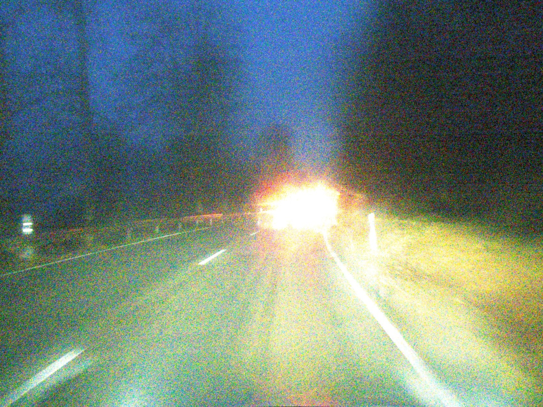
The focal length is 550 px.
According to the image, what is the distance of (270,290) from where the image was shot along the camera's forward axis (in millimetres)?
9418

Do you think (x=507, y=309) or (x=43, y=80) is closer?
(x=507, y=309)

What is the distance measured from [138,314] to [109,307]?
1.43ft

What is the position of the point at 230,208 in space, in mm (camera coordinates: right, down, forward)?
(-4423, 531, 60333)

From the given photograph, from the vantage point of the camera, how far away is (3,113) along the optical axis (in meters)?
20.1

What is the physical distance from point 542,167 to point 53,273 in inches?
447

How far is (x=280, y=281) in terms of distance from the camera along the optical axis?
10892mm

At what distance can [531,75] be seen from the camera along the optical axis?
48.2 ft

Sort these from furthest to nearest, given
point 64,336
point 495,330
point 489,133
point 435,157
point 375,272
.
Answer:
point 435,157 → point 489,133 → point 375,272 → point 64,336 → point 495,330

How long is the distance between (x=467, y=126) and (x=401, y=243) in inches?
385

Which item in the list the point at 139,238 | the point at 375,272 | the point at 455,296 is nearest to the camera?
the point at 455,296

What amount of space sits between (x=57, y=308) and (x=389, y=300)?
16.4 ft

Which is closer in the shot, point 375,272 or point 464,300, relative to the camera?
point 464,300

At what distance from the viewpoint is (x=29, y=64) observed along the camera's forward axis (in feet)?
75.1

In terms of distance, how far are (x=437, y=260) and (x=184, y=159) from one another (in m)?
37.7

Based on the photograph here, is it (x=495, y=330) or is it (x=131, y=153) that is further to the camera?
(x=131, y=153)

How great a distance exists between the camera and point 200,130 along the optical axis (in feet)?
153

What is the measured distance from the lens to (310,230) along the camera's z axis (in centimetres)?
3118

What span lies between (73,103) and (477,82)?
17134mm

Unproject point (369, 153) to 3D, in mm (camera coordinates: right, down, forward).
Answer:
(8603, -4177, 47781)

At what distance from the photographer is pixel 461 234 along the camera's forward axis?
1128 cm

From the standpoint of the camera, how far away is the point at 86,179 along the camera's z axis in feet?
81.9

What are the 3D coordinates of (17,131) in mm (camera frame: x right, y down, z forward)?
(-9246, -2510, 20253)
